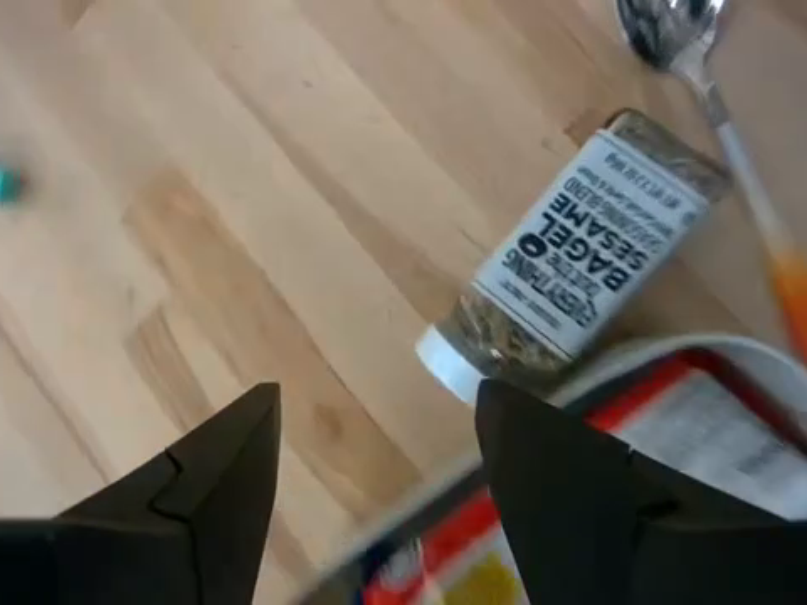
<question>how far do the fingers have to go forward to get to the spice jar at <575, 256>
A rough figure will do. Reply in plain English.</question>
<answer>7 cm more.</answer>
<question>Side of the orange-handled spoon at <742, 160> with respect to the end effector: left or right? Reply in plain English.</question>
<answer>Right, that's it.</answer>
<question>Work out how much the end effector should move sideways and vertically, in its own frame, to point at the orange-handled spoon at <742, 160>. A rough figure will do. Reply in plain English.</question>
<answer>It's 14 cm right and 4 cm up.</answer>
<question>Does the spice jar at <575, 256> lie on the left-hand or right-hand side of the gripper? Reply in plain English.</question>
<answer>Looks like right.</answer>
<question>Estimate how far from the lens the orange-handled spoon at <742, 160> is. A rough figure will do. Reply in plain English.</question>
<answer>Close to 19 cm.</answer>
